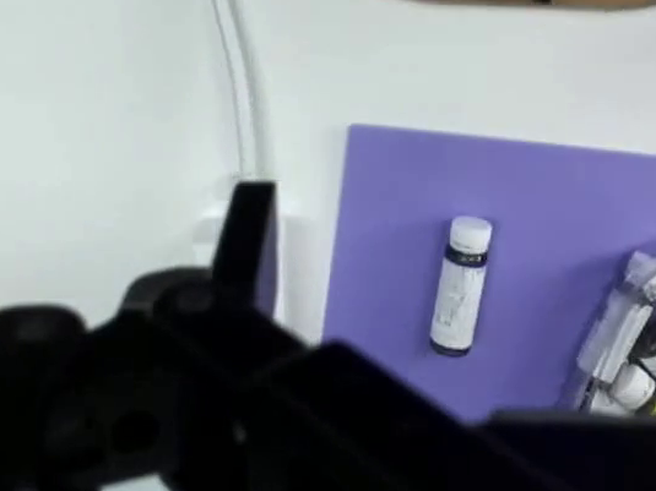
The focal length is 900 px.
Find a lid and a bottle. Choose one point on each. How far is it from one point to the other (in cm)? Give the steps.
Lid: pixel (472, 230), depth: about 48.7 cm
Bottle: pixel (461, 282), depth: about 49.1 cm
Offset in the image plane: about 2.9 cm
Depth offset = 49.1 - 48.7 = 0.4 cm
Total distance = sqrt(offset in the image plane^2 + depth offset^2) = sqrt(2.9^2 + 0.4^2) = 2.9 cm
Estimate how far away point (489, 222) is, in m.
0.505
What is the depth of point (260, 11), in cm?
47.5
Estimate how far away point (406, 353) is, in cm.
52.7
